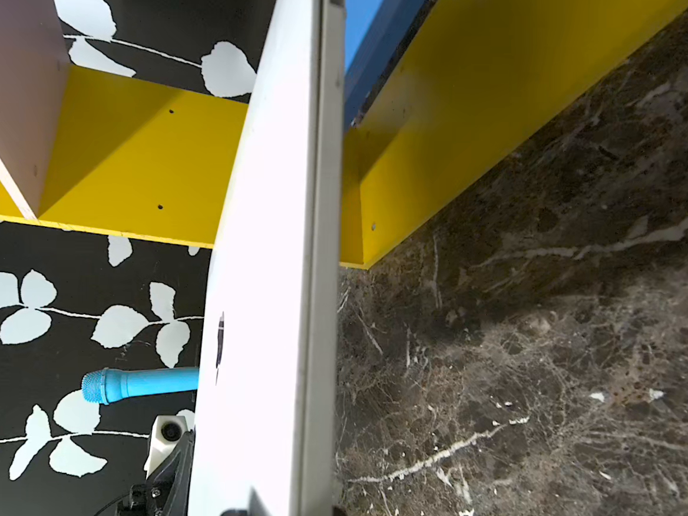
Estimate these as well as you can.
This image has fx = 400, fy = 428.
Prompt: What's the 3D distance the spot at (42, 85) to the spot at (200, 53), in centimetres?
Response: 27 centimeters

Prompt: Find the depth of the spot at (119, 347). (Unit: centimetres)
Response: 70 centimeters

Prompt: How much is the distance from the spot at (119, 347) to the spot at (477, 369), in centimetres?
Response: 66 centimeters

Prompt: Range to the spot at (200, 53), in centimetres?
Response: 60 centimeters

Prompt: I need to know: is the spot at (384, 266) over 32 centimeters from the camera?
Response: yes

